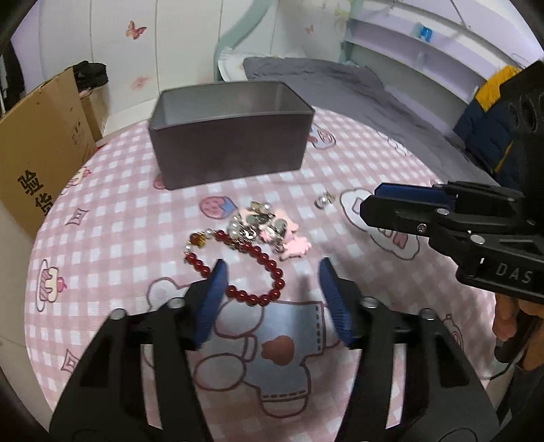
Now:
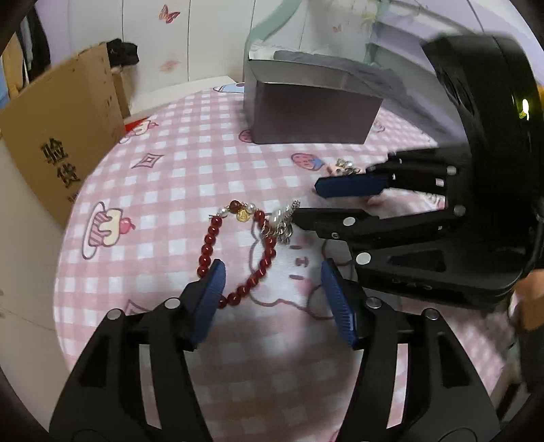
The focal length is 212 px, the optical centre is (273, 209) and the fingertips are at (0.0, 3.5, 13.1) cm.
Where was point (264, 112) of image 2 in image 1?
[168, 156]
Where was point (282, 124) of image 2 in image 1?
[196, 163]
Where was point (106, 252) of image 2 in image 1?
[50, 307]
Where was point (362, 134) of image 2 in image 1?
[296, 158]
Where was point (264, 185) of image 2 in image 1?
[163, 244]
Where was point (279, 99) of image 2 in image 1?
[182, 139]
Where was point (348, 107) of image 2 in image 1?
[269, 132]
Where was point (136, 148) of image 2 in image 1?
[71, 202]
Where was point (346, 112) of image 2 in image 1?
[269, 137]
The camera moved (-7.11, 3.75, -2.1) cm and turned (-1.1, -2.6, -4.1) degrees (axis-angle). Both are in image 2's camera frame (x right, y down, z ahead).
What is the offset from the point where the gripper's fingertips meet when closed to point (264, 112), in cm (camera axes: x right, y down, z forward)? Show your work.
In image 1: (168, 156)
Lens distortion: too large to triangulate
Depth ≈ 17.7 cm
Right of the camera ≈ -0.9 cm
Down from the camera ≈ -8.8 cm
Offset = (right, down, depth) − fingertips = (-0.9, -8.8, 17.7) − (0.0, 3.5, 13.1) = (-0.9, -12.3, 4.6) cm
Would closing now pinch that exact spot? no
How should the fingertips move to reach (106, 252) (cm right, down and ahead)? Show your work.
In image 1: (50, 307)
Lens distortion: too large to triangulate
Depth ≈ 11.4 cm
Right of the camera ≈ -12.1 cm
Down from the camera ≈ 3.1 cm
Offset = (right, down, depth) − fingertips = (-12.1, 3.1, 11.4) − (0.0, 3.5, 13.1) = (-12.1, -0.4, -1.7) cm
Would closing now pinch that exact spot? no
